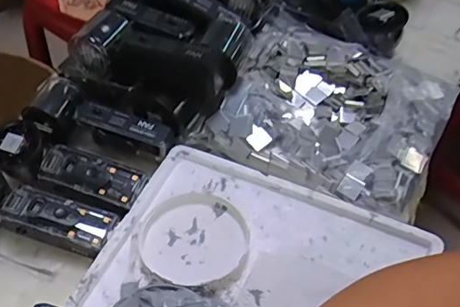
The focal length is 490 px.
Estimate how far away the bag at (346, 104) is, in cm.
52.4
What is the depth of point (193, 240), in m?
0.45
